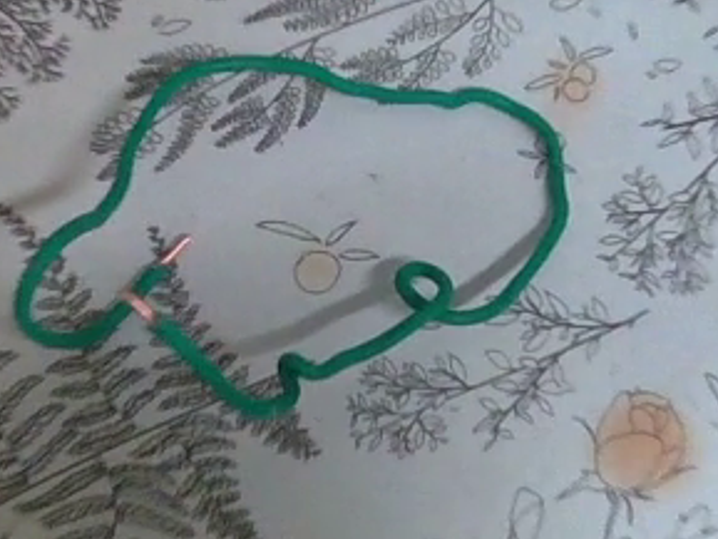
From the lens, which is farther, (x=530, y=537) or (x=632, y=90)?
(x=632, y=90)

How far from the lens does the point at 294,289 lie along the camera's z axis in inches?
6.84

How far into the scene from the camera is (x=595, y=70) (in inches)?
7.68

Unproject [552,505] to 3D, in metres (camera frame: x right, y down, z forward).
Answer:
(0.033, 0.041, 0.174)

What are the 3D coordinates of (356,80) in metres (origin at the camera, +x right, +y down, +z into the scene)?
(-0.001, -0.035, 0.181)

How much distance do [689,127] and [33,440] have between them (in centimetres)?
13.7

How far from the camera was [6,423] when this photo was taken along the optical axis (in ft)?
0.521

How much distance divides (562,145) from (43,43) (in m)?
0.100

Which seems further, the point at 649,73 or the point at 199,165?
the point at 649,73

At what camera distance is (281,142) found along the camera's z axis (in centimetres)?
17.9

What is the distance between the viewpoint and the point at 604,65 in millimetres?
196

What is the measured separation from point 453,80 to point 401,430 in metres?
0.068

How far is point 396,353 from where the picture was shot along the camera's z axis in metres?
0.175

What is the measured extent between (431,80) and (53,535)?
4.23 inches

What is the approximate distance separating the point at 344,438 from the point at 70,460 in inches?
1.85

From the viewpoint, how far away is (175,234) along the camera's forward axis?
0.563 feet

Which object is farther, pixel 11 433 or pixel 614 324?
pixel 614 324

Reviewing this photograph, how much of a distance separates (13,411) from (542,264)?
0.098 metres

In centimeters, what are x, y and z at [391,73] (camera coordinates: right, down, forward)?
(0.6, -3.8, 18.7)

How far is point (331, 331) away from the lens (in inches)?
6.82

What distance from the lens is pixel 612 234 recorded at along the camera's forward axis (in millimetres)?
188
